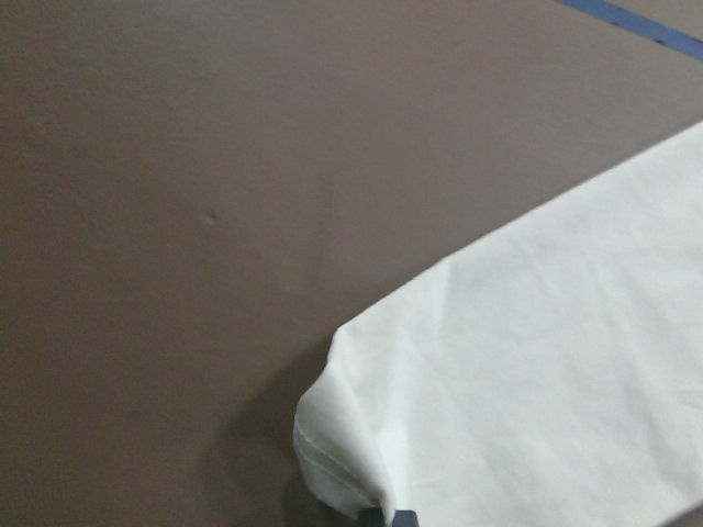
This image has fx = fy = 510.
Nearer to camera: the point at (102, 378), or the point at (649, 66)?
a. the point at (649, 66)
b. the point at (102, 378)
b. the point at (102, 378)
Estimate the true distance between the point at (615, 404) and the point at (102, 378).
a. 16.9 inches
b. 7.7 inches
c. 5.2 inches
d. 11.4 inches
b. 7.7 inches
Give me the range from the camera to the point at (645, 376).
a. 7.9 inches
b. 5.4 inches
a. 7.9 inches
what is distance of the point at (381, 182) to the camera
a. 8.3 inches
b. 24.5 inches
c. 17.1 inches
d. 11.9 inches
a. 8.3 inches
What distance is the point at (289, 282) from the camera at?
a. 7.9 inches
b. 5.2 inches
a. 7.9 inches
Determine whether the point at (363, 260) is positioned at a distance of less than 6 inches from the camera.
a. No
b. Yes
a. No
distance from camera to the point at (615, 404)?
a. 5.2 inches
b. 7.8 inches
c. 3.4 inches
b. 7.8 inches
